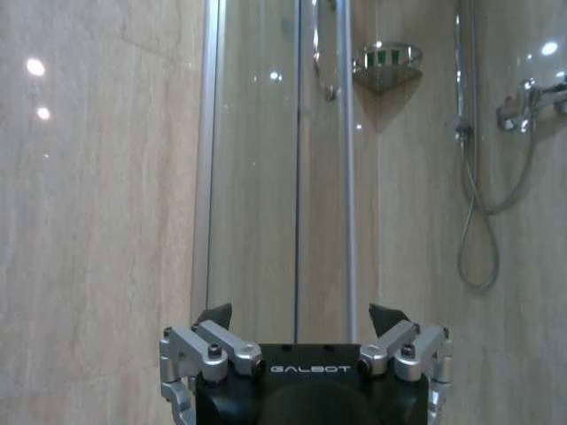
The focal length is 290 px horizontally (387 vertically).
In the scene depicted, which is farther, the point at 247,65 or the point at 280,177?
the point at 247,65

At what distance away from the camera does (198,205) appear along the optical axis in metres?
0.746

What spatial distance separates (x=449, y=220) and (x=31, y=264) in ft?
3.925

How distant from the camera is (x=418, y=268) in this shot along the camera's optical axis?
1115mm

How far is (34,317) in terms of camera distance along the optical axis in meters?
0.545

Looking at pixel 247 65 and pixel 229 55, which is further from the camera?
pixel 229 55

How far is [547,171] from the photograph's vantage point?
2.801 feet

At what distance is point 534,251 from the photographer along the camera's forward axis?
86.3cm

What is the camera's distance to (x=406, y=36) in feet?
4.031

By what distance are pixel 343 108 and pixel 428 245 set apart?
801 millimetres

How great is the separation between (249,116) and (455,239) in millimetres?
818

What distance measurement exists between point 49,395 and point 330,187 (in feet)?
2.010

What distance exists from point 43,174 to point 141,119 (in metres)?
0.209

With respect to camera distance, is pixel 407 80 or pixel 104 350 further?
pixel 407 80

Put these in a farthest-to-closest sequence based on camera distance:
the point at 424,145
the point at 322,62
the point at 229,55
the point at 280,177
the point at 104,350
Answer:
the point at 424,145 → the point at 229,55 → the point at 104,350 → the point at 280,177 → the point at 322,62

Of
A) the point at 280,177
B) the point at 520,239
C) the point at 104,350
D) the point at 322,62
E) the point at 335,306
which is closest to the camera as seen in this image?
the point at 335,306

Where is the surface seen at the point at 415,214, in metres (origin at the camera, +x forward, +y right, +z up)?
(1.140, 0.518, 0.008)

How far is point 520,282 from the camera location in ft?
2.894

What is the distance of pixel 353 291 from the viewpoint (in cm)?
43.6

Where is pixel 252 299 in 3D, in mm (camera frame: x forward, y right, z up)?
(589, -67, -127)

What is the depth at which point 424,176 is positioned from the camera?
1124 millimetres

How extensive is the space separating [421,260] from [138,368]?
98.6cm

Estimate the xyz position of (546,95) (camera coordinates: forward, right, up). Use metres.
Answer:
(0.842, 0.768, 0.270)
